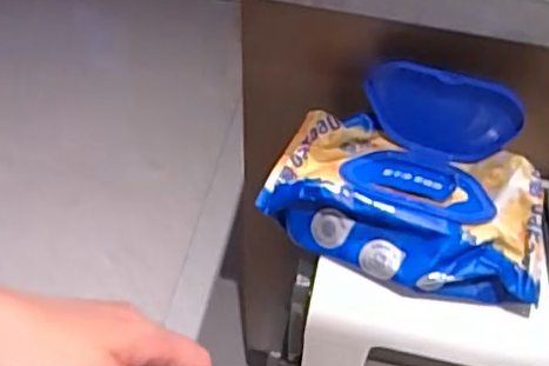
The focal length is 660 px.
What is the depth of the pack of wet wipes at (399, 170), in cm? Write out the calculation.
Opposite edges: (255, 199), (543, 199)
Physical span ≈ 20.1 cm
Span in pixels = 543 - 255 = 288 px
Depth = focal length · physical span / span in pixels = 660 · 20.1 / 288 = 46.1 cm
